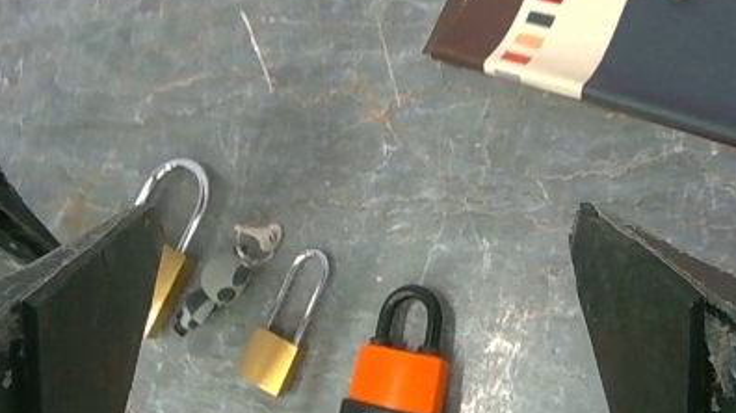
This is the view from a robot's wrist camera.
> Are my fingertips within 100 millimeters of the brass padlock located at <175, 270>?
no
